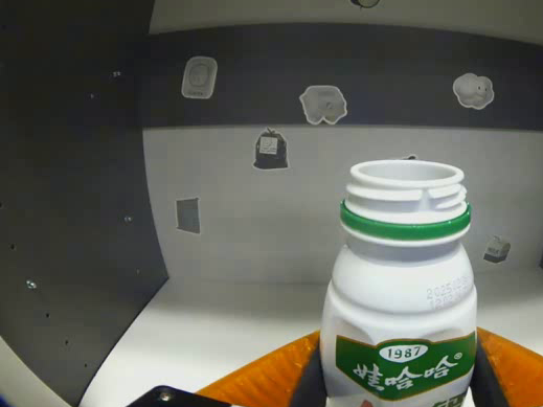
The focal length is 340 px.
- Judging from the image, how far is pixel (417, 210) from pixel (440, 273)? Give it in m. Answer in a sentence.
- The distance of pixel (417, 210) from pixel (440, 273) is about 0.022 metres.
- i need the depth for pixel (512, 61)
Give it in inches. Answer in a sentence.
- From the lens, pixel (512, 61) is about 10.4 inches away.
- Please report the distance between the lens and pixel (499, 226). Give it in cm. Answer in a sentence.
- Pixel (499, 226) sits 33.4 centimetres from the camera.
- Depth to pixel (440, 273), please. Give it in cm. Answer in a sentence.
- Seen from the camera, pixel (440, 273) lies at a depth of 8.2 centimetres.
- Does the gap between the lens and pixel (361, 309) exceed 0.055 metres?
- Yes.
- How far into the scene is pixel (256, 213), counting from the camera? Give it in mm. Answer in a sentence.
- Pixel (256, 213) has a depth from the camera of 373 millimetres.
